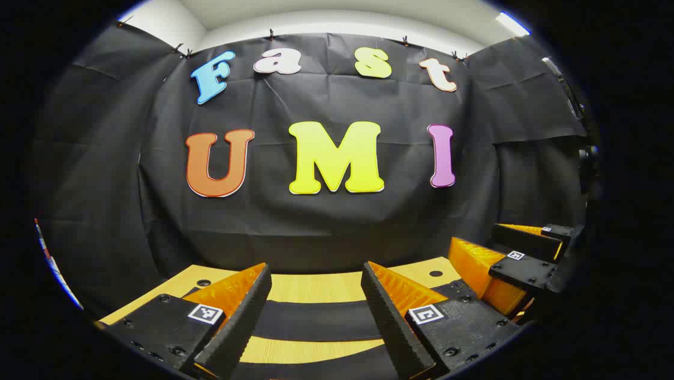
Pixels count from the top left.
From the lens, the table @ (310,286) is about 54.3 centimetres away.
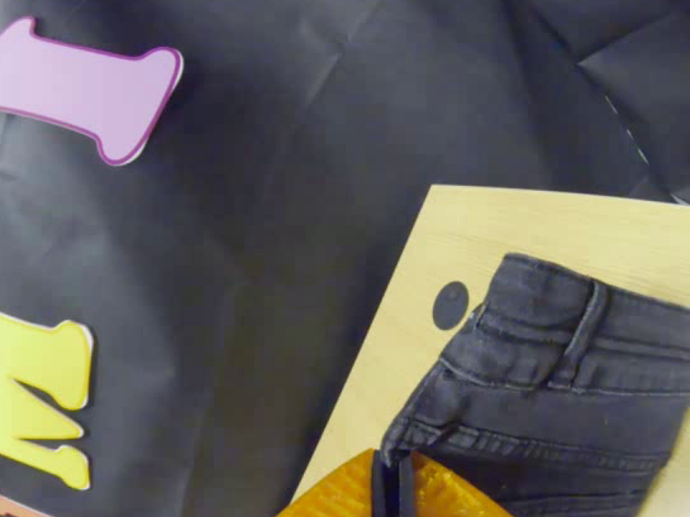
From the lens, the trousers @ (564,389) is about 15.1 centimetres away.
